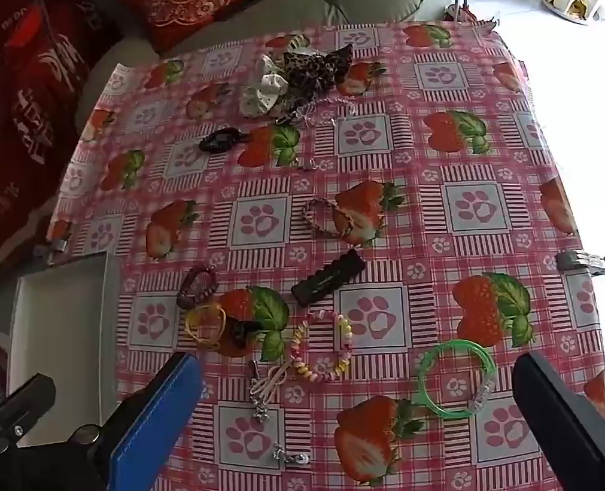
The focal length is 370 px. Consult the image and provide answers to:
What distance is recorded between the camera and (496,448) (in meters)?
0.273

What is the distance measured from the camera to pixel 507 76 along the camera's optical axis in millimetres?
474

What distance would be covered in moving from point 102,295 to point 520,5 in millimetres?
2304

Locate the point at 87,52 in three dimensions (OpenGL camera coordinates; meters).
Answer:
(-0.926, 0.787, -1.183)

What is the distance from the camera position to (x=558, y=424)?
2.63 inches

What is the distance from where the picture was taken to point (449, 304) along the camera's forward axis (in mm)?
347

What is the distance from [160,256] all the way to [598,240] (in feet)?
3.936

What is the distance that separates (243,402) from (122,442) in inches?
11.82

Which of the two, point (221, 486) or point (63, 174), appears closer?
point (221, 486)

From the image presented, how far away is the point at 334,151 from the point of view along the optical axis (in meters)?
0.467

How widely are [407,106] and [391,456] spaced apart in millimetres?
438

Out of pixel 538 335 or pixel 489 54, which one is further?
pixel 489 54

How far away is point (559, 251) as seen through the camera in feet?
1.124

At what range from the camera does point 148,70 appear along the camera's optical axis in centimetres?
68.6

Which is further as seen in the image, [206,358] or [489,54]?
[489,54]

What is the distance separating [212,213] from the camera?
46.3cm

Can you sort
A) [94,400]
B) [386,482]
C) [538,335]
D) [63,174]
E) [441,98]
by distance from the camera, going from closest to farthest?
[386,482]
[538,335]
[94,400]
[441,98]
[63,174]

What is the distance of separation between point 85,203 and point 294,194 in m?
0.372

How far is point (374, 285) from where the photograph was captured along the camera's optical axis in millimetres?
373

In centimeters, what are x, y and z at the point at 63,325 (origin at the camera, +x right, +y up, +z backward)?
(-34.4, -10.9, -43.5)

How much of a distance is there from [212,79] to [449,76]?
15.98 inches

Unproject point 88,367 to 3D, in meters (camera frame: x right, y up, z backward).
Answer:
(-0.280, -0.152, -0.398)

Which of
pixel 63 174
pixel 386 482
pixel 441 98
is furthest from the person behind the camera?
pixel 63 174
